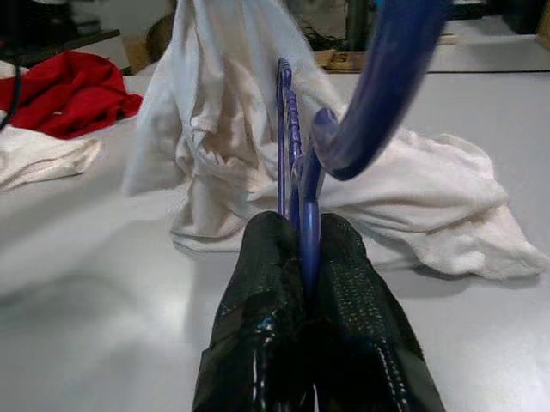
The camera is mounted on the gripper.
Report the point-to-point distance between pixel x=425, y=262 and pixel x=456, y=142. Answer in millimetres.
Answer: 216
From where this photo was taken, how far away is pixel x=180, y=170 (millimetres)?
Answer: 257
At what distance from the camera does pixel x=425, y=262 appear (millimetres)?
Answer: 246
